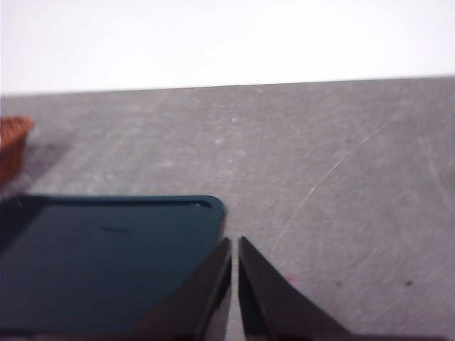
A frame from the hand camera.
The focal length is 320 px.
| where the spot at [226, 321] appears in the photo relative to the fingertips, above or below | below |
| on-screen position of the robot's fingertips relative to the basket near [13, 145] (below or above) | below |
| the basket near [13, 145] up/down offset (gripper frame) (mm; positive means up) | -47 |
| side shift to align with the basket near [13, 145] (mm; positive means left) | 278 |
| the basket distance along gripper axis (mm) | 287 |
